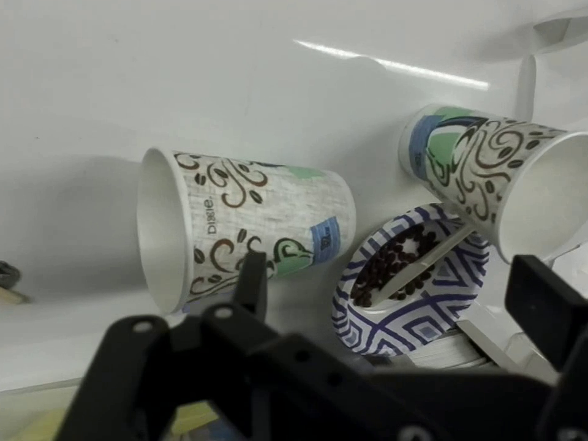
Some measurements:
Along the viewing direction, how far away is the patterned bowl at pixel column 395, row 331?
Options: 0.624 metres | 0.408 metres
0.408 metres
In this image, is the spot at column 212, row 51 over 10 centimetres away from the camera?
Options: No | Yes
Yes
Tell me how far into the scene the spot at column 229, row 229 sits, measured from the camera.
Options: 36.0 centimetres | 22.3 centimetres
22.3 centimetres
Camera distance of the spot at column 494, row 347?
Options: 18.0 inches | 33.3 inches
18.0 inches
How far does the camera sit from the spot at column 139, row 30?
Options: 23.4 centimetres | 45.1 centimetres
23.4 centimetres
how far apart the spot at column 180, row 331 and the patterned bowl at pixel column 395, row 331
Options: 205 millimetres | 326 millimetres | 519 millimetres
326 millimetres
